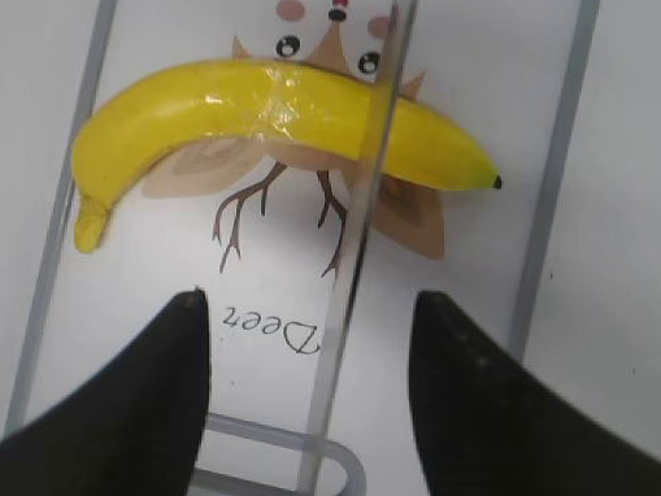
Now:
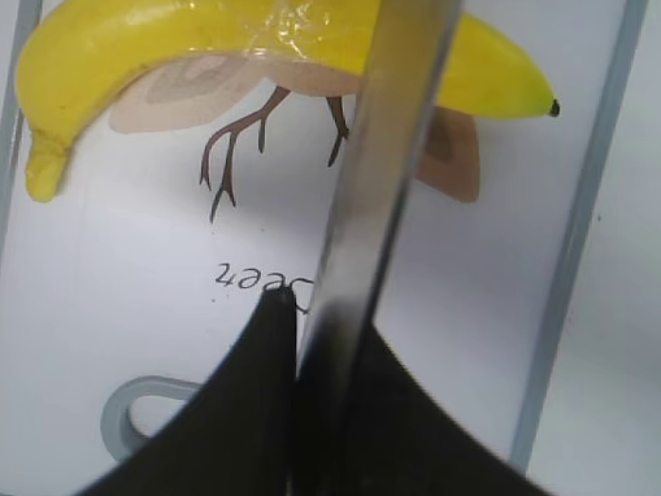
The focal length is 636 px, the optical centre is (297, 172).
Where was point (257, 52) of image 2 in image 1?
[258, 136]
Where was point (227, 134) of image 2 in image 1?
[236, 200]
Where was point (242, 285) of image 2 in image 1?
[245, 326]
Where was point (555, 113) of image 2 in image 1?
[498, 186]
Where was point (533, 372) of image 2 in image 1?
hidden
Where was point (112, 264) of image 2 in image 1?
[139, 306]
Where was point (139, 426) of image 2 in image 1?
hidden
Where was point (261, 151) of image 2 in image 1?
[263, 214]
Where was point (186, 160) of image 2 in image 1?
[201, 220]
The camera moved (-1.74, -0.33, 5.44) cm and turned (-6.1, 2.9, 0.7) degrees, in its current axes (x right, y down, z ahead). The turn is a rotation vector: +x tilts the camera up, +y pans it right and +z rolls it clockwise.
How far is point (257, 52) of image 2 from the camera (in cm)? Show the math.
Match in image 1: (258, 136)
Lens distortion: small
Corrected for the turn = (258, 136) rotated by (6.1, -2.9, -0.7) degrees = (224, 68)
Parallax in x = 224 - 257 = -33 px
Pixels from centre = 224 - 297 = -73 px
Depth = (focal length * move right - pixels from centre * move ahead) / parallax = (636 * (-1.74) - (-73) * 5.44) / (-33) = (-1106.64 - (-397.12)) / (-33) = -709.52 / (-33) = 21.5 cm
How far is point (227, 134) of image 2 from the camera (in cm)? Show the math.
Match in image 1: (236, 200)
Lens distortion: small
Corrected for the turn = (236, 200) rotated by (6.1, -2.9, -0.7) degrees = (203, 133)
Parallax in x = 203 - 227 = -24 px
Pixels from centre = 203 - 297 = -94 px
Depth = (focal length * move right - pixels from centre * move ahead) / parallax = (636 * (-1.74) - (-94) * 5.44) / (-24) = (-1106.64 - (-511.36)) / (-24) = -595.28 / (-24) = 24.8 cm
